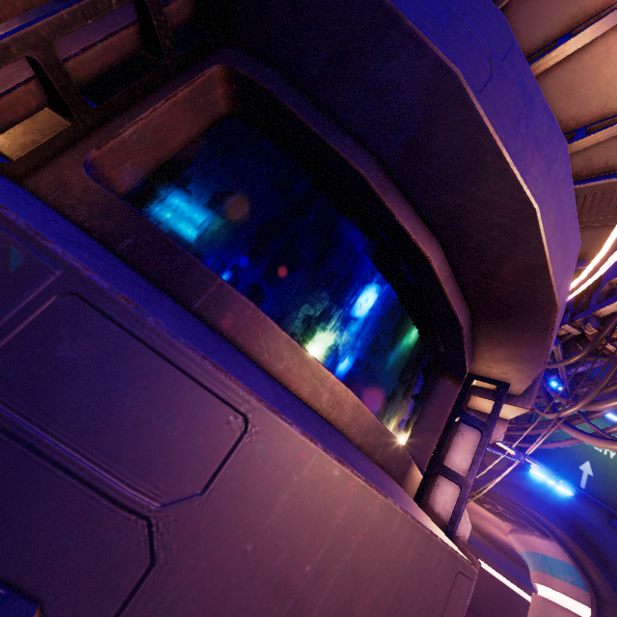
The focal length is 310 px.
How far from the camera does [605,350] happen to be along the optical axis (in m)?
6.96

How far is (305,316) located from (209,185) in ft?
3.05

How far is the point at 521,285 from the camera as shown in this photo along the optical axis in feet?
6.92

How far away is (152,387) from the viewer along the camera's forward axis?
0.76 m

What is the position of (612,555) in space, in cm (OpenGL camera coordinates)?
(1899, -1544, -1927)

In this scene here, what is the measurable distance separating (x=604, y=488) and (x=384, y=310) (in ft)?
88.6

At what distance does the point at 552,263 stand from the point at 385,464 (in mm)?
1642

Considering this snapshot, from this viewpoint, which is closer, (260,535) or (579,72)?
(260,535)

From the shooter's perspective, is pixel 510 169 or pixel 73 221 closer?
pixel 73 221

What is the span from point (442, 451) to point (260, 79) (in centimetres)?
324

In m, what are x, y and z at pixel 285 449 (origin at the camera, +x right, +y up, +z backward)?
(-0.07, -0.41, -0.89)

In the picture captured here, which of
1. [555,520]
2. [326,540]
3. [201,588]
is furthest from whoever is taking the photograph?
[555,520]

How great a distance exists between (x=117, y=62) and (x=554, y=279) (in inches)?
112

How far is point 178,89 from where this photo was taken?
1.61 metres

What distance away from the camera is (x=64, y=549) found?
642 mm

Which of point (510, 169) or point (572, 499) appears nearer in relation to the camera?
point (510, 169)

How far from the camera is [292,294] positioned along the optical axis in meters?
1.75

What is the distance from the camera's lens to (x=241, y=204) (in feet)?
5.79

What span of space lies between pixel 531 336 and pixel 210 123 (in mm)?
2793

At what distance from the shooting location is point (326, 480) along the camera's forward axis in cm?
94

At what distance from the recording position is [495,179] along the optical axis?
5.54ft

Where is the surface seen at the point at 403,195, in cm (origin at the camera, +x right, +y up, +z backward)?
(60, 72, -196)

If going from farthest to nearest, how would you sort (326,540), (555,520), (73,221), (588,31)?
1. (555,520)
2. (588,31)
3. (73,221)
4. (326,540)
